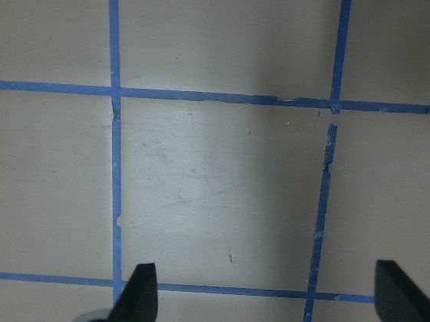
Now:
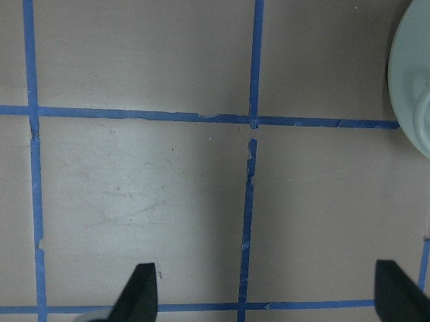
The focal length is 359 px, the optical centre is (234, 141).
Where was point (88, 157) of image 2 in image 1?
[166, 138]
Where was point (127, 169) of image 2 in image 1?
[203, 152]
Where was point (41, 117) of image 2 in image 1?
[123, 98]
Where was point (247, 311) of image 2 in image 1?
[315, 301]
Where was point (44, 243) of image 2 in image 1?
[121, 221]
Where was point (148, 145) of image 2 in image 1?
[224, 128]
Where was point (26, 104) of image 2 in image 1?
[109, 85]
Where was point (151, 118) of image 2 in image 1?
[229, 101]
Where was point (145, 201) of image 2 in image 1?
[219, 184]
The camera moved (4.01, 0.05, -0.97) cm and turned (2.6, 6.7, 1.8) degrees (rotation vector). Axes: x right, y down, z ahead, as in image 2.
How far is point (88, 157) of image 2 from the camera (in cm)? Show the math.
In image 1: (166, 138)
Lens distortion: small
Corrected for the turn = (166, 138) rotated by (-2.6, -6.7, -1.8) degrees = (121, 157)
Parallax in x = 121 - 88 = 33 px
Pixels from centre = 121 - 234 = -113 px
Depth = (focal length · move right - pixels from centre · move ahead) / parallax = (359 · 4.01 - (-113) · (-0.97)) / 33 = (1439.59 - 109.61) / 33 = 1329.98 / 33 = 40.3 cm
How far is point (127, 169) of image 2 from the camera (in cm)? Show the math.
In image 1: (203, 152)
Lens distortion: small
Corrected for the turn = (203, 152) rotated by (-2.6, -6.7, -1.8) degrees = (161, 170)
Parallax in x = 161 - 127 = 34 px
Pixels from centre = 161 - 234 = -73 px
Depth = (focal length · move right - pixels from centre · move ahead) / parallax = (359 · 4.01 - (-73) · (-0.97)) / 34 = (1439.59 - 70.81) / 34 = 1368.78 / 34 = 40.3 cm
